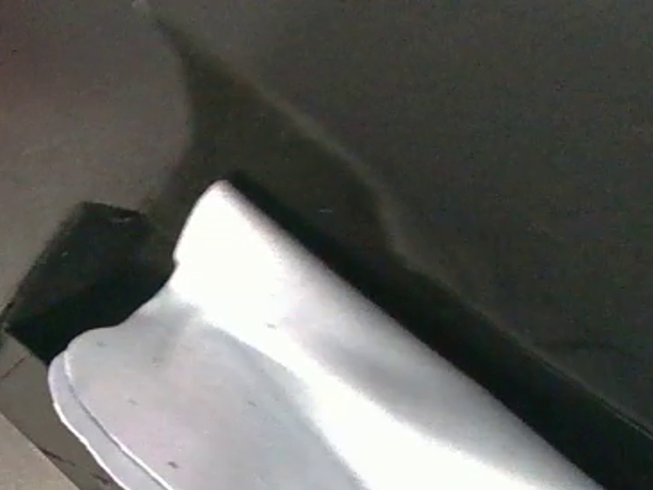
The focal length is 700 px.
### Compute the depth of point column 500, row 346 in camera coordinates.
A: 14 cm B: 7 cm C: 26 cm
A: 14 cm

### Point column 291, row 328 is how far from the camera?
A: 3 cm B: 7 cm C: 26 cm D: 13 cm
D: 13 cm

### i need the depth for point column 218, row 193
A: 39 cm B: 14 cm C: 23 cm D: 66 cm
B: 14 cm

